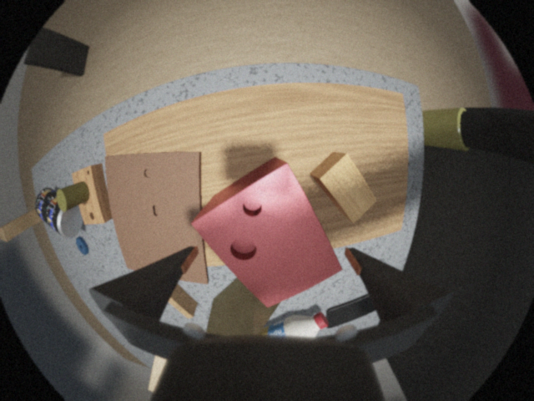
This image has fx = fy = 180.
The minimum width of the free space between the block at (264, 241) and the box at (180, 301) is 15 cm.
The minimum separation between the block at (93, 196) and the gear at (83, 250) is 8 cm.
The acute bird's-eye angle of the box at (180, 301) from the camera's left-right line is 60 degrees.
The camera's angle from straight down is 17 degrees.
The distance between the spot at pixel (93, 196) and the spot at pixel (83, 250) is 17 cm.
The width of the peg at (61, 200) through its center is 3 cm.
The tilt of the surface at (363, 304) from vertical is 90 degrees.
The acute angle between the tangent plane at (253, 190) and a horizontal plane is 1 degree.
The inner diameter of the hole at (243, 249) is 2 cm.
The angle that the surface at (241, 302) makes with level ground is 90 degrees.
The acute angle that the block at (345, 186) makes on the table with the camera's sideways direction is 47 degrees.
